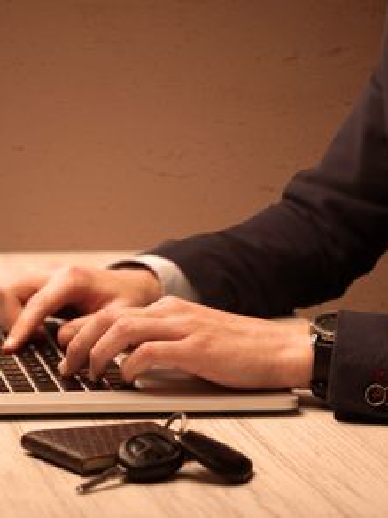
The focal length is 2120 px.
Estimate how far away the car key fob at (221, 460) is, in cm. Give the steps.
Edges: (180, 434), (251, 478)
Real span ≈ 5.0 cm
Span in pixels = √((251 - 180)² + (478 - 434)²) = 84 px
Depth = focal length · real span / span in pixels = 2120 · 5.0 / 84 = 126.2 cm
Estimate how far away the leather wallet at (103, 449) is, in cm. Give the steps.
Edges: (21, 445), (169, 432)
Real span ≈ 9.2 cm
Span in pixels = √((169 - 21)² + (445 - 432)²) = 149 px
Depth = focal length · real span / span in pixels = 2120 · 9.2 / 149 = 130.9 cm
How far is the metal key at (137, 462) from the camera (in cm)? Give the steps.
Edges: (76, 486), (178, 470)
Real span ≈ 6.2 cm
Span in pixels = √((178 - 76)² + (486 - 470)²) = 103 px
Depth = focal length · real span / span in pixels = 2120 · 6.2 / 103 = 127.6 cm
